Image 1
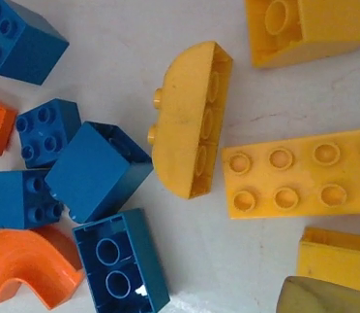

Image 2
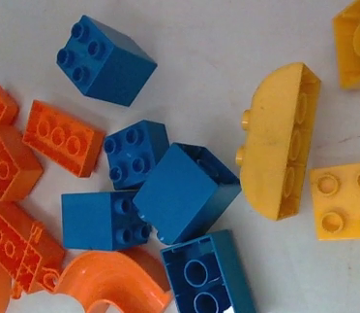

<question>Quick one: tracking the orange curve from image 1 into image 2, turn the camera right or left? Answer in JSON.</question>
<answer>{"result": "right"}</answer>
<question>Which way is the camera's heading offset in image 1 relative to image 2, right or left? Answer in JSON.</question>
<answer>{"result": "right"}</answer>
